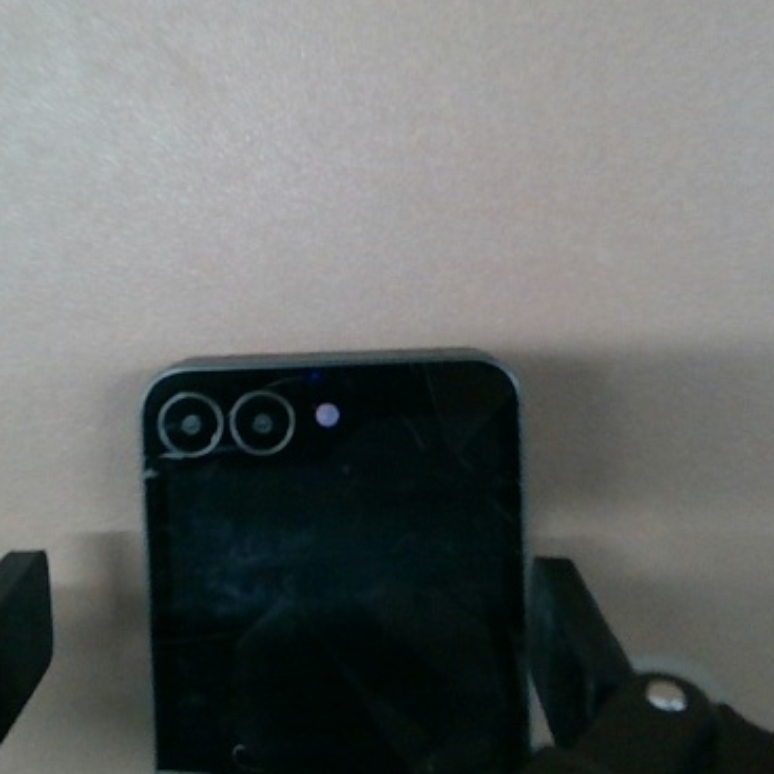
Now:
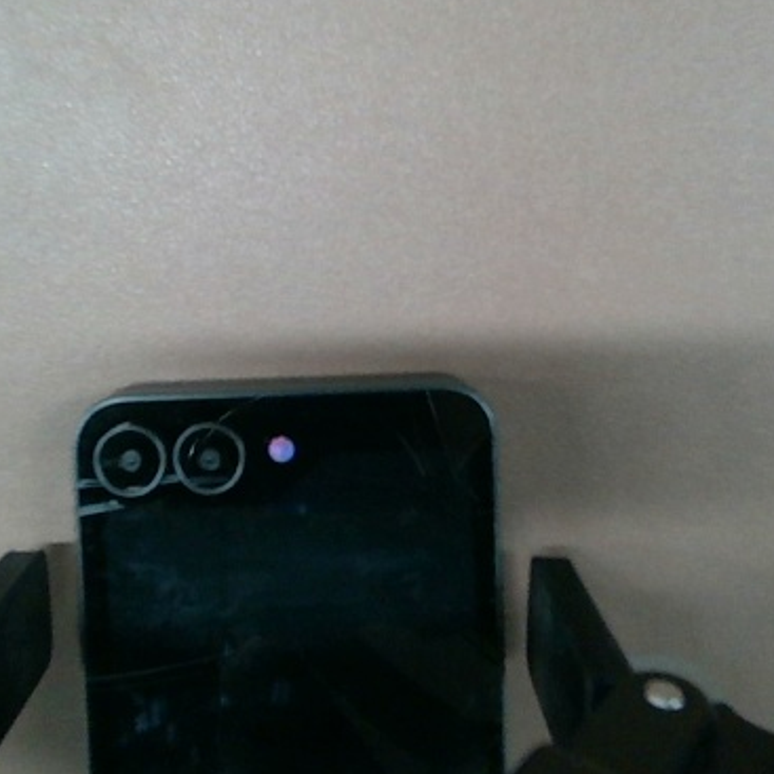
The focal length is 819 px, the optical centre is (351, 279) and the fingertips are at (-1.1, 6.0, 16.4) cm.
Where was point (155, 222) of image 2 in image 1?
[208, 209]
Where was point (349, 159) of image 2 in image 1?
[385, 152]
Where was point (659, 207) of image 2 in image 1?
[670, 196]
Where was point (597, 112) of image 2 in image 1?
[613, 109]
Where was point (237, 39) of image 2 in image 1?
[283, 42]
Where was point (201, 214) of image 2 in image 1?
[250, 202]
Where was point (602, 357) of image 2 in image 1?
[617, 335]
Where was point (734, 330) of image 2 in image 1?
[740, 309]
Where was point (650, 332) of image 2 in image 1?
[662, 311]
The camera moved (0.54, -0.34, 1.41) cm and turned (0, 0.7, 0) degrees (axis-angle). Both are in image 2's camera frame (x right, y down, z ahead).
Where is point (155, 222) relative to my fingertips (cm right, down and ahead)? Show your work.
In image 1: (208, 209)
Lens distortion: small
Corrected for the turn = (208, 209) rotated by (0, -0.7, 0) degrees = (198, 209)
Parallax in x = 198 - 155 = 43 px
Pixels from centre = 198 - 351 = -153 px
Depth = (focal length × move right - pixels from centre × move ahead) / parallax = (819 × 0.54 - (-153) × 1.41) / 43 = (442.26 - (-215.73)) / 43 = 657.99 / 43 = 15.3 cm
Right of the camera = (x - centre x) × depth / focal length = (155 - 351) × 15.3 / 819 = -3.7 cm
Down from the camera = (y - centre y) × depth / focal length = (222 - 279) × 15.3 / 819 = -1.1 cm
Offset = (right, down, depth) - fingertips = (-3.7, -1.1, 15.3) - (-1.1, 6.0, 16.4) = (-2.6, -7.1, -1.1) cm
Would closing now pinch that exact spot? no
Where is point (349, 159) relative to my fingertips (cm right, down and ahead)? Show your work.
In image 1: (385, 152)
Lens distortion: small
Corrected for the turn = (385, 152) rotated by (0, -0.7, 0) degrees = (375, 152)
Parallax in x = 375 - 349 = 26 px
Pixels from centre = 375 - 351 = 24 px
Depth = (focal length × move right - pixels from centre × move ahead) / parallax = (819 × 0.54 - 24 × 1.41) / 26 = (442.26 - 33.84) / 26 = 408.42 / 26 = 15.7 cm
Right of the camera = (x - centre x) × depth / focal length = (349 - 351) × 15.7 / 819 = 0.0 cm
Down from the camera = (y - centre y) × depth / focal length = (159 - 279) × 15.7 / 819 = -2.3 cm
Offset = (right, down, depth) - fingertips = (0.0, -2.3, 15.7) - (-1.1, 6.0, 16.4) = (1.1, -8.3, -0.7) cm
Would closing now pinch that exact spot? no
